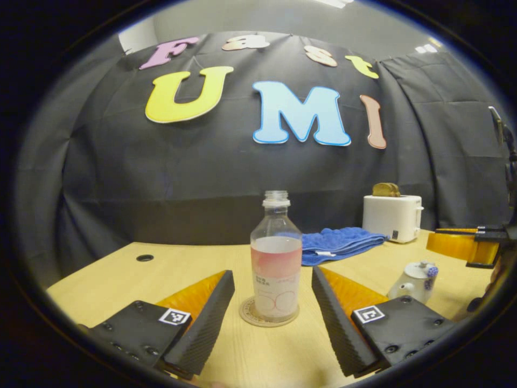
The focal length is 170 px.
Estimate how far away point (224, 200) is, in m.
0.56
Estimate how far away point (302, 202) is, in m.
0.60
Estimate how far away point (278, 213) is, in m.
0.20
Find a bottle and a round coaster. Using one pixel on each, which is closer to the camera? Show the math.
Bottle: at (276, 235), depth ≈ 18.5 cm
Round coaster: at (247, 310), depth ≈ 22.2 cm
Depths: 18.5 < 22.2
Closer to the camera: bottle
